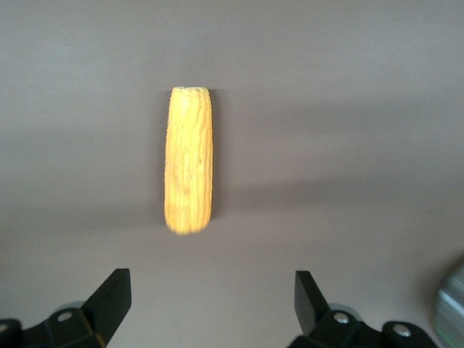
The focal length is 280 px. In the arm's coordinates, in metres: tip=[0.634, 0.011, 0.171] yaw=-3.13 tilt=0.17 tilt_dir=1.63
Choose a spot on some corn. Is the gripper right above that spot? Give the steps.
Corn: pixel (189, 170)
Where the gripper would land: (221, 184)
Error right in the picture ≈ -0.031 m
Error up in the picture ≈ 0.030 m
Picture right, in the arm's axes = (cos(yaw), sin(yaw)) = (cos(-3.13), sin(-3.13)) = (-1.000, -0.012)
Picture up, in the arm's axes = (-sin(yaw), cos(yaw)) = (0.012, -1.000)
Move = error right × picture right + error up × picture up = -0.031 × (-1.000, -0.012) + 0.030 × (0.012, -1.000) = (0.031, -0.030) m
New position = tip + move = (0.634, 0.011) + (0.031, -0.030) = (0.665, -0.019) m
Distance to move = √(0.031² + (-0.030)²) = 0.043 m
Lined up (within 0.02 m)? 0.043 ≥ 0.02, so no
